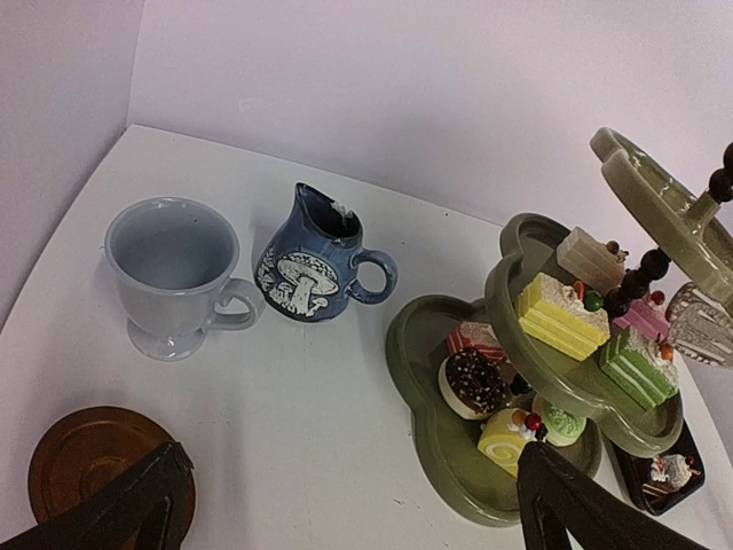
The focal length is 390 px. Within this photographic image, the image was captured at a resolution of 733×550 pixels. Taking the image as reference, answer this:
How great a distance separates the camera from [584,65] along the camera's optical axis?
1.534 feet

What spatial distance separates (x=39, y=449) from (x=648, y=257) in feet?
1.44

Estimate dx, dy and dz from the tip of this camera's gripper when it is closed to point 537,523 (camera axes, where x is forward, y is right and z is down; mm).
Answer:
(-15, 47, 13)

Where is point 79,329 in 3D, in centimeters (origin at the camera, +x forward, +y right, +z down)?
(24.9, -21.3, 4.8)

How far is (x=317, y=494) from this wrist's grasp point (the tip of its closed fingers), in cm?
18.4

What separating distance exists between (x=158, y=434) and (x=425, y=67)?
503 mm

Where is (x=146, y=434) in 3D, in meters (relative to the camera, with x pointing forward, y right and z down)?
(0.214, -0.136, 0.108)

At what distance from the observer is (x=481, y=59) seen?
0.46m

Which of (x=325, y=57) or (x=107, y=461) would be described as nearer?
(x=107, y=461)

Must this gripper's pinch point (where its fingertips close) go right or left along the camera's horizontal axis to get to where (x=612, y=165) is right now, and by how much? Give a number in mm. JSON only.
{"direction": "right", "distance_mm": 149}

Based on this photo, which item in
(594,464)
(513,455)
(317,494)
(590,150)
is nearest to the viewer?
(317,494)

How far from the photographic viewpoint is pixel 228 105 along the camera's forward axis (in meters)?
0.48

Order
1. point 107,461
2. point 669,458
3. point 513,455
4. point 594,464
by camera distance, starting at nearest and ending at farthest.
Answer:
1. point 107,461
2. point 513,455
3. point 594,464
4. point 669,458

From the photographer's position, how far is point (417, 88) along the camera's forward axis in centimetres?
48.9

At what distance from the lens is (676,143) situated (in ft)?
1.85

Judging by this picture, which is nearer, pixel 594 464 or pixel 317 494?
pixel 317 494

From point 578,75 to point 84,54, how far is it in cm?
63.5

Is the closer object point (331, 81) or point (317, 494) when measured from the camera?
point (317, 494)

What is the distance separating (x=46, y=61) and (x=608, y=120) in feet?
2.44

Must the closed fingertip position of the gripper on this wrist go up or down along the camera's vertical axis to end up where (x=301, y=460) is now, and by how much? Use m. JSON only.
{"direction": "down", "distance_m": 0.085}

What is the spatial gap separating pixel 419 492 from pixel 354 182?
1.359 feet

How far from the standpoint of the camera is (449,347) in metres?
0.38

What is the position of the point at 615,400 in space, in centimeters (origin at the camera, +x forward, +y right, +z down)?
(22.6, 18.6, 9.5)

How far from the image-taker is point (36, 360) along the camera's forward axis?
214mm

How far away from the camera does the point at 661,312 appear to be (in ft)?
0.91

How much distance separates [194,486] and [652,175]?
1.388 ft

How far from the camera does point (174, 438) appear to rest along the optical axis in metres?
0.23
